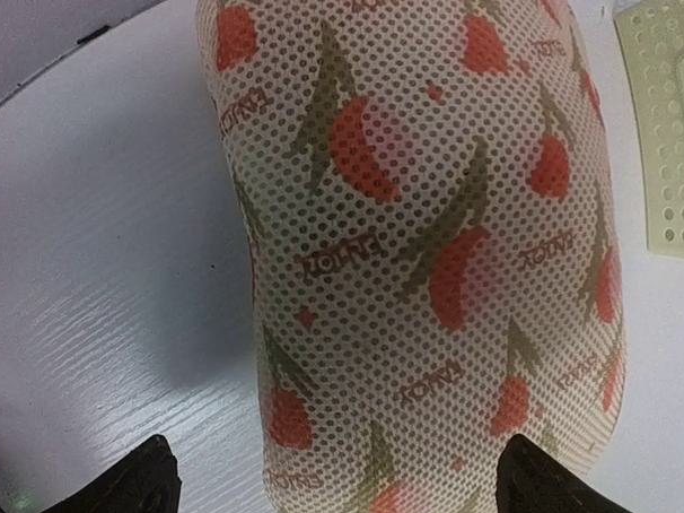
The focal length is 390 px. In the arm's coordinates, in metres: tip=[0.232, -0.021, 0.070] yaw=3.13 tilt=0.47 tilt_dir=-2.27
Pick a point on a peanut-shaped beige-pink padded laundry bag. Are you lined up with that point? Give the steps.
Peanut-shaped beige-pink padded laundry bag: pixel (414, 144)
Going straight down, the gripper lands at: (322, 436)
Offset right in the picture ≈ 0.025 m
Offset up in the picture ≈ 0.084 m
Picture right, in the arm's axes = (cos(yaw), sin(yaw)) = (cos(3.13), sin(3.13)) = (-1.000, 0.012)
Picture up, in the arm's axes = (-sin(yaw), cos(yaw)) = (-0.012, -1.000)
Move = offset right × picture right + offset up × picture up = 0.025 × (-1.000, 0.012) + 0.084 × (-0.012, -1.000) = (-0.026, -0.084) m
New position = tip + move = (0.232, -0.021) + (-0.026, -0.084) = (0.206, -0.105) m
Distance to move = √((-0.026)² + (-0.084)²) = 0.088 m
Lined up (within 0.02 m)? 0.088 ≥ 0.02, so no
